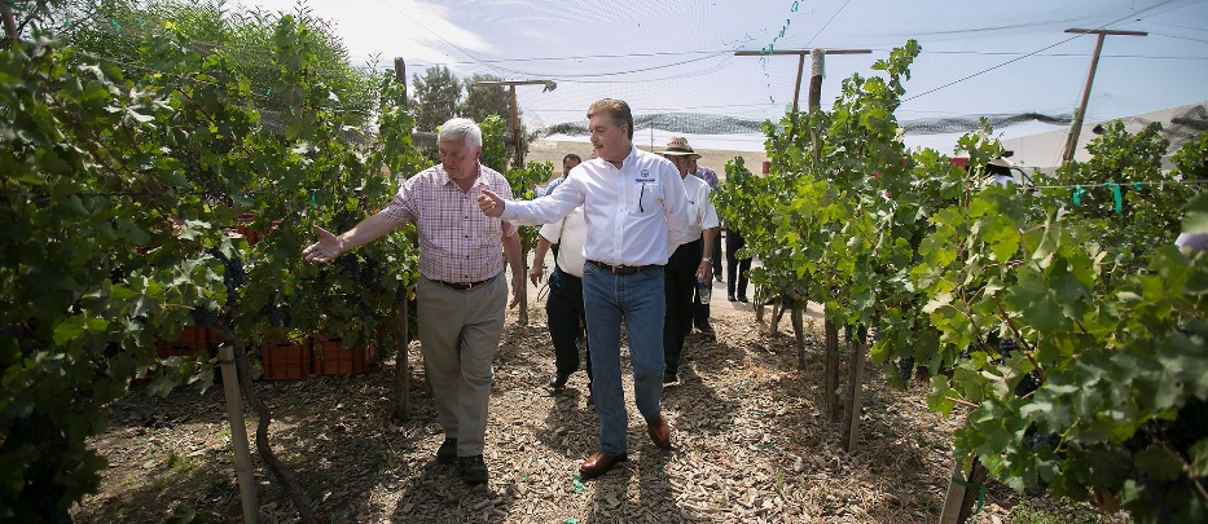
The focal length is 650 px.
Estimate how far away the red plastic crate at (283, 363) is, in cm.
477.5
